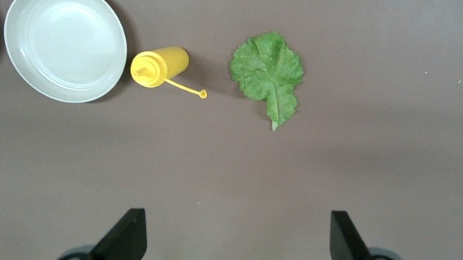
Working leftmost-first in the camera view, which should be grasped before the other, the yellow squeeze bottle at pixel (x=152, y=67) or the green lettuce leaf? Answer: the yellow squeeze bottle
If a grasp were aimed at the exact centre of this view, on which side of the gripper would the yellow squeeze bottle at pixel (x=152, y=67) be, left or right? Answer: left
